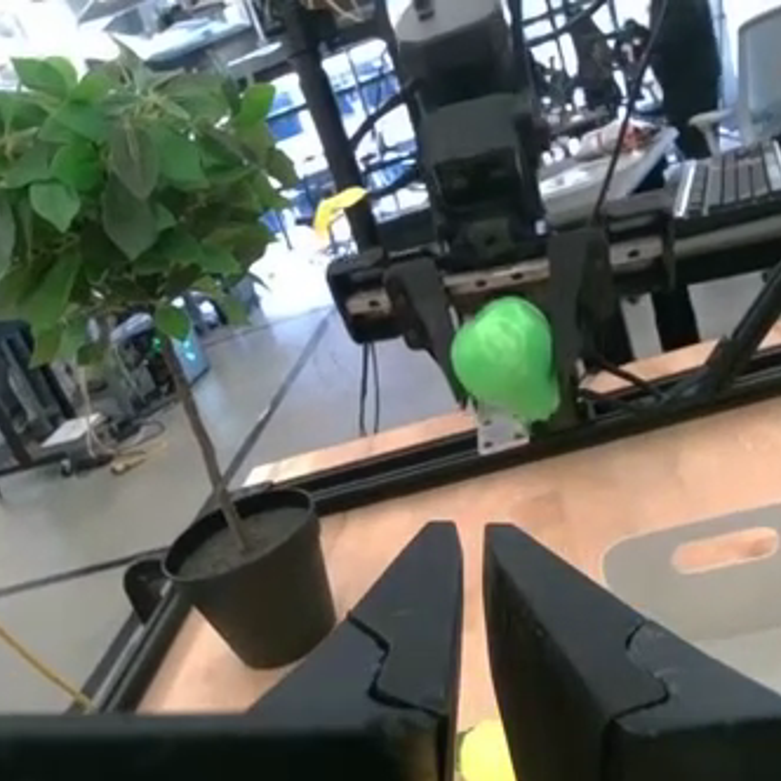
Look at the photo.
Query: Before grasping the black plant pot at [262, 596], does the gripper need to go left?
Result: Yes
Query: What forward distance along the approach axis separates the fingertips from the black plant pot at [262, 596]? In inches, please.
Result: Around 14.2 inches
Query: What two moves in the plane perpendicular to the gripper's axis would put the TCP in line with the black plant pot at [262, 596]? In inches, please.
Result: 4.4 inches to the left; 9.1 inches down
